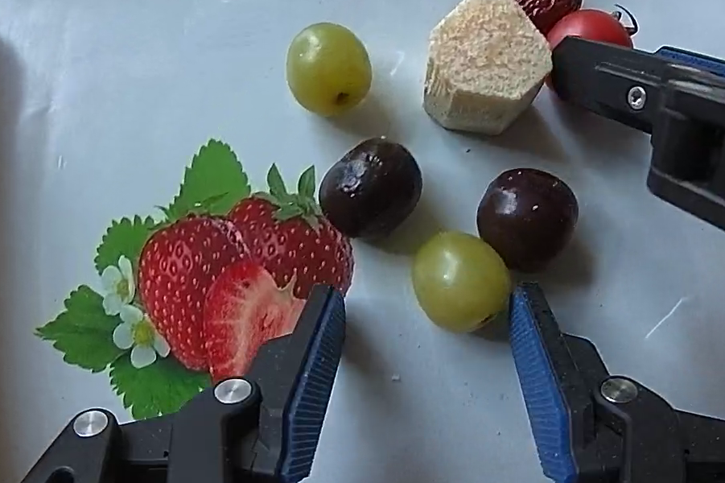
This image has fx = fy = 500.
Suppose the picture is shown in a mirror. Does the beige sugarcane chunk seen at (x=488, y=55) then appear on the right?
no
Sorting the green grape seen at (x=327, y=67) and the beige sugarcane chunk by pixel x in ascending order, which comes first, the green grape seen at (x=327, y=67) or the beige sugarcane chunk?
the green grape
